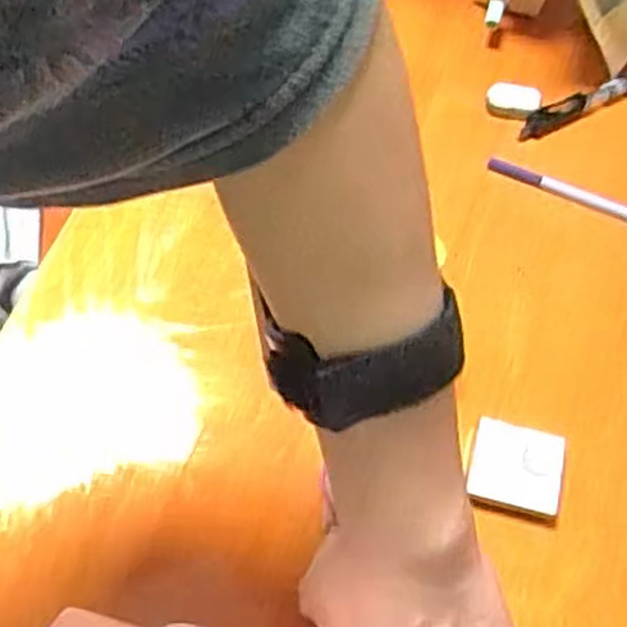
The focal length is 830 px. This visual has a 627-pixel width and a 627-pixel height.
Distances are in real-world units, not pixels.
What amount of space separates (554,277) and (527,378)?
78 mm

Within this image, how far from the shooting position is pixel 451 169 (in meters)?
0.585

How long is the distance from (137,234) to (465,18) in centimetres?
30.3

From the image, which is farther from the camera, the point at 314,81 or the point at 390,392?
the point at 390,392

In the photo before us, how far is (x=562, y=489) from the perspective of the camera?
477 mm

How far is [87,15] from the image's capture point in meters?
0.171

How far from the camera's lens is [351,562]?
0.317 m

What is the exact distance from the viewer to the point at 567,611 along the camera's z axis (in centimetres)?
45.9

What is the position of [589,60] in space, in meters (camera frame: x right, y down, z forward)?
(0.199, -0.182, 0.620)

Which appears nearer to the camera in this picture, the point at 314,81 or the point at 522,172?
the point at 314,81

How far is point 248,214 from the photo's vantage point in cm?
24.5

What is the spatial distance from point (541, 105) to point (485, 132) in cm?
4.3

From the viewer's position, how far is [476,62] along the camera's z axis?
2.070ft

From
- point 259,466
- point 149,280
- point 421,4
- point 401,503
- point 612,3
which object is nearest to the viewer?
point 401,503

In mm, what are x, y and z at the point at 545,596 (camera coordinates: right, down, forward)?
(128, 157, 460)

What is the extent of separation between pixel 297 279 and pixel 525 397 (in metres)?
0.296

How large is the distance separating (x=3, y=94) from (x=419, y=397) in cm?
15.2

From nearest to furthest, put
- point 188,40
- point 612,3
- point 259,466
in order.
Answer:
point 188,40 < point 259,466 < point 612,3

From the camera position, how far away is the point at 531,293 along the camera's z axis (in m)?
0.547

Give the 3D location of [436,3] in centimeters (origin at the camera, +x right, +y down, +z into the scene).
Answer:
(9.3, -23.6, 64.7)

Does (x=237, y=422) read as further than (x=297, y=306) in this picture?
Yes

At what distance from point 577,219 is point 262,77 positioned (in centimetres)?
41.4

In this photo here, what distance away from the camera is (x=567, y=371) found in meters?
0.525
